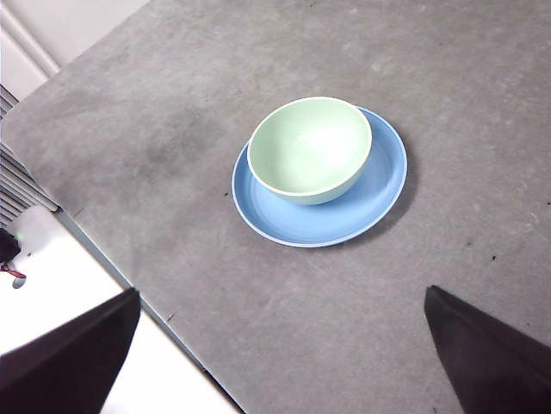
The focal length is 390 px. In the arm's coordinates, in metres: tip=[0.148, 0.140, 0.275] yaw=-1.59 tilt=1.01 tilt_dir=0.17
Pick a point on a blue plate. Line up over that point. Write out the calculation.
Blue plate: at (330, 223)
Where the gripper would land: (368, 412)
Offset right in the picture: about -0.018 m
Offset up in the picture: about 0.179 m
Picture right, in the arm's axes = (cos(yaw), sin(yaw)) = (cos(-1.59), sin(-1.59)) = (-0.019, -1.000)
Picture up, in the arm's axes = (-sin(yaw), cos(yaw)) = (1.000, -0.019)
Move = offset right * picture right + offset up * picture up = -0.018 * (-0.019, -1.000) + 0.179 * (1.000, -0.019) = (0.179, 0.015) m
New position = tip + move = (0.148, 0.140) + (0.179, 0.015) = (0.327, 0.155) m
Distance to move = sqrt(0.179^2 + 0.015^2) = 0.180 m
Lined up before the move (within 0.02 m)? 0.180 >= 0.02, so no
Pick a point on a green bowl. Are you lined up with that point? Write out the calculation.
Green bowl: at (308, 148)
Where the gripper would land: (368, 412)
Offset right in the picture: about -0.036 m
Offset up in the picture: about 0.281 m
Picture right, in the arm's axes = (cos(yaw), sin(yaw)) = (cos(-1.59), sin(-1.59)) = (-0.019, -1.000)
Picture up, in the arm's axes = (-sin(yaw), cos(yaw)) = (1.000, -0.019)
Move = offset right * picture right + offset up * picture up = -0.036 * (-0.019, -1.000) + 0.281 * (1.000, -0.019) = (0.282, 0.031) m
New position = tip + move = (0.148, 0.140) + (0.282, 0.031) = (0.430, 0.171) m
Distance to move = sqrt(0.282^2 + 0.031^2) = 0.284 m
Lined up (within 0.02 m)? 0.284 >= 0.02, so no
